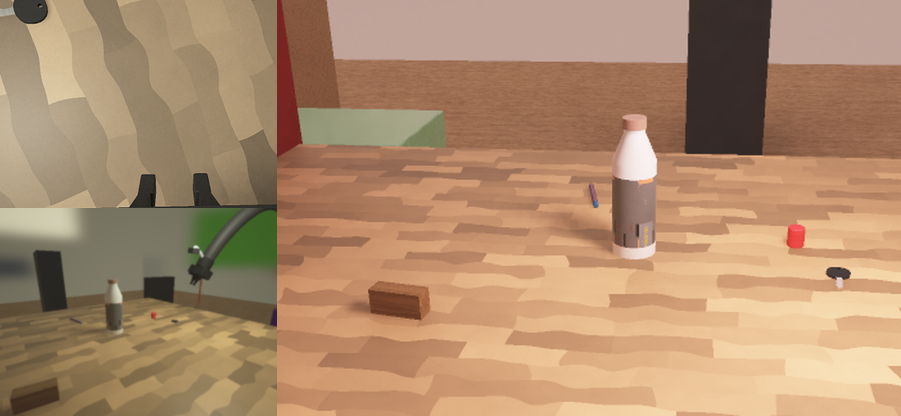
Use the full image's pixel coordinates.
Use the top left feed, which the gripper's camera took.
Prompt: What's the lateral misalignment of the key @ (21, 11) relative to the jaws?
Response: left 0.135 metres

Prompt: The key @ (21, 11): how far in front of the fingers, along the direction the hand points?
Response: 0.161 metres

